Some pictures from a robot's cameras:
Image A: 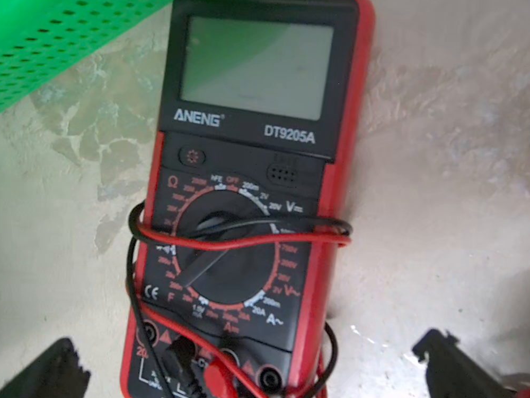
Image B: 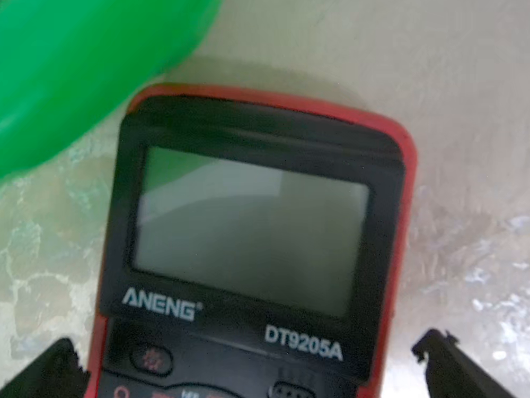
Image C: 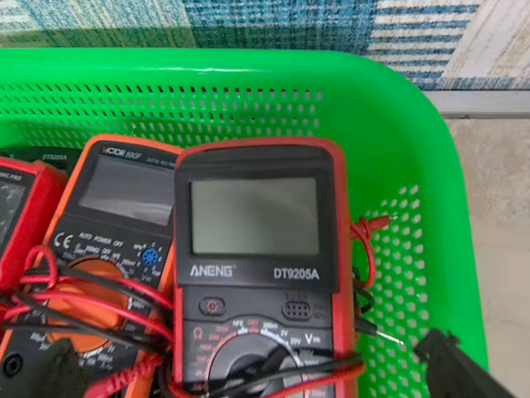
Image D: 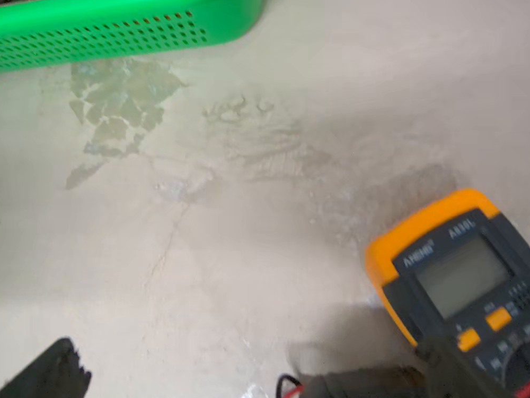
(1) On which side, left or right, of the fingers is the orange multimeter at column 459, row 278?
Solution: right
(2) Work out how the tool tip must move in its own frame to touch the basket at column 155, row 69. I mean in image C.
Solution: left 2.4 in, up 1.3 in, forward 6.3 in
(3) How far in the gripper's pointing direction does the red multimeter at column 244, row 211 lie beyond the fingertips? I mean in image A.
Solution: ~2.4 in
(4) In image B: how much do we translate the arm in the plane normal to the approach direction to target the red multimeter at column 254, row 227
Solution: right 0.0 in, up 1.1 in
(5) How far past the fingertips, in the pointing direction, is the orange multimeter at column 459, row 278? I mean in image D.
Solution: ~2.6 in
